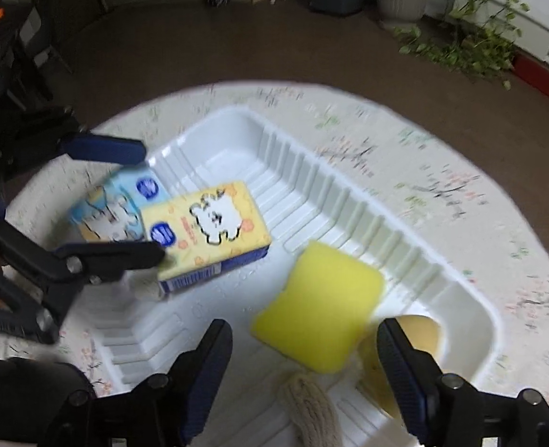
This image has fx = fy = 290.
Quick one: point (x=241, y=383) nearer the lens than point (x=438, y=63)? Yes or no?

Yes.

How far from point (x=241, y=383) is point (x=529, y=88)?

67.5 inches.

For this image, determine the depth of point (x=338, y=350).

5.4 inches.

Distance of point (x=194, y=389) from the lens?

2.8 inches.

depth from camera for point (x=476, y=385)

4.3 inches.

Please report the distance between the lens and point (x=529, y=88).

36.8 inches.

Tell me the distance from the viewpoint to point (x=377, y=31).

49.5 inches.

